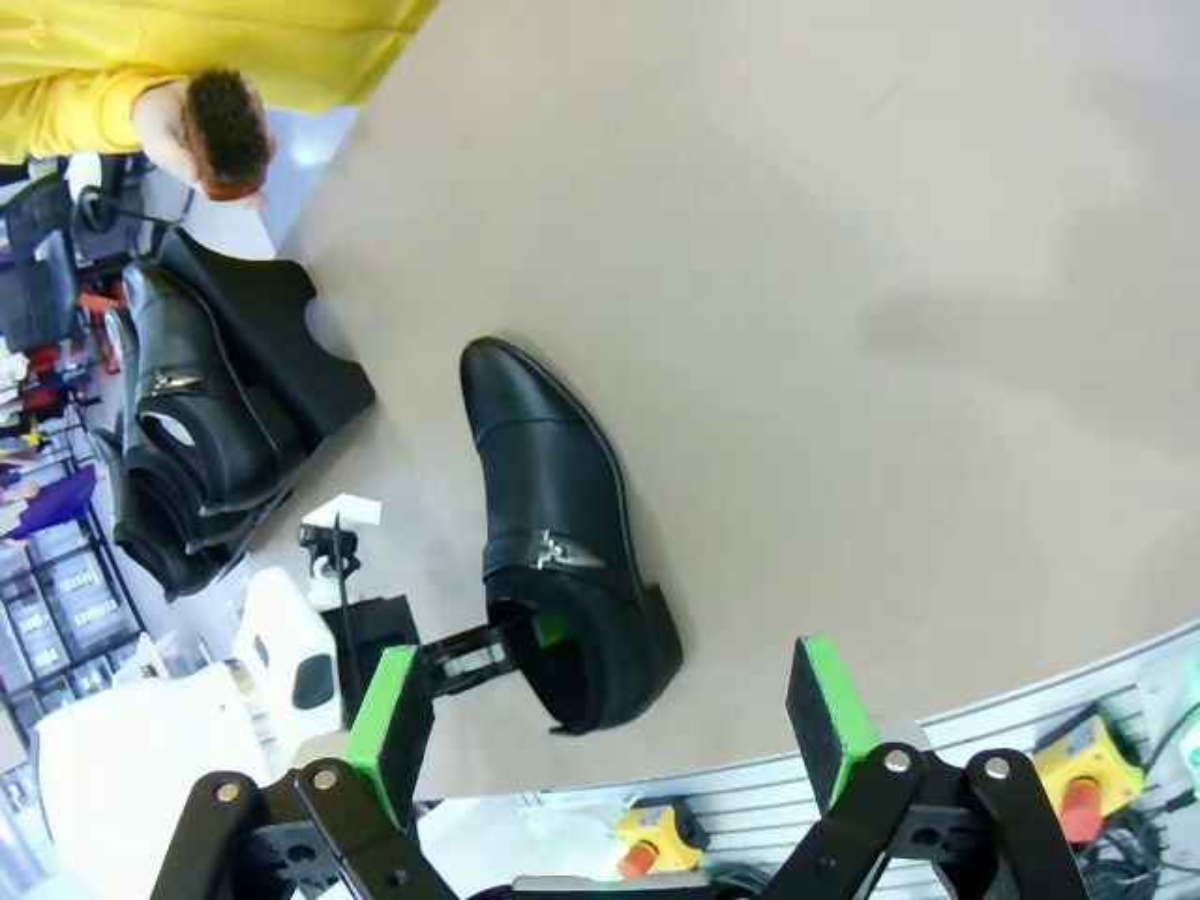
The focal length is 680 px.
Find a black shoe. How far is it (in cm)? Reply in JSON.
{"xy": [597, 651], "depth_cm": 41.2}
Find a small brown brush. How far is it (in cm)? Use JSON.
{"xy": [222, 113], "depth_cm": 41.5}
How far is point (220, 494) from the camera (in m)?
0.474
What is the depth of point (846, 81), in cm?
29.6
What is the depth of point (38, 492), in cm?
377.6
